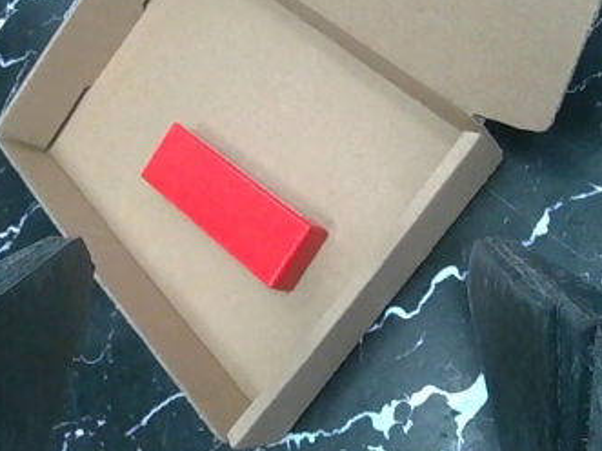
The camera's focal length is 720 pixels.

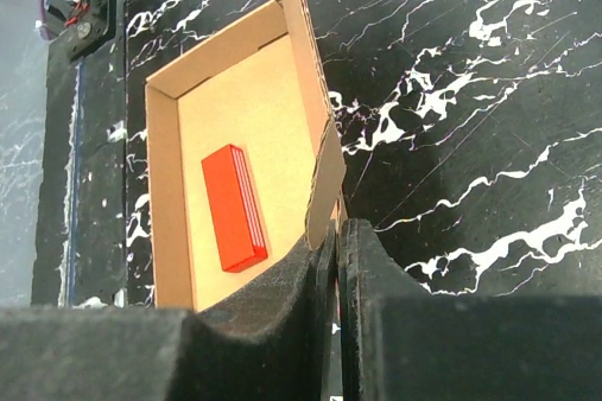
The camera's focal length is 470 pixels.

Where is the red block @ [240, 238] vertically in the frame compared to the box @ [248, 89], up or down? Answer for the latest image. down
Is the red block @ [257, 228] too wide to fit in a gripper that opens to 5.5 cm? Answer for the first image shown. no
